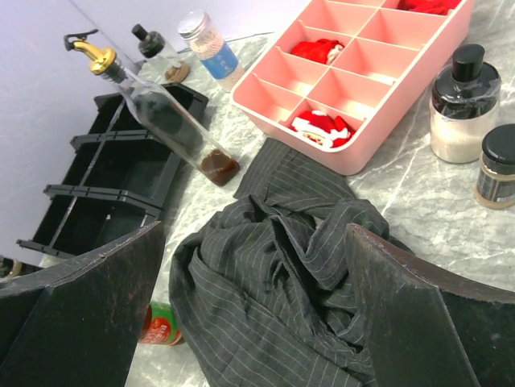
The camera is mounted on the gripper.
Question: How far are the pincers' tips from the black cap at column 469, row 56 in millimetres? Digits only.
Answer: 272

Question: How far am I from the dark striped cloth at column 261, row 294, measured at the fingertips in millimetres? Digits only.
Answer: 273

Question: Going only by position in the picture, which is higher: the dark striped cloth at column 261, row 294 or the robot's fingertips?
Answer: the robot's fingertips

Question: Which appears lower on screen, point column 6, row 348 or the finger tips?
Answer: point column 6, row 348

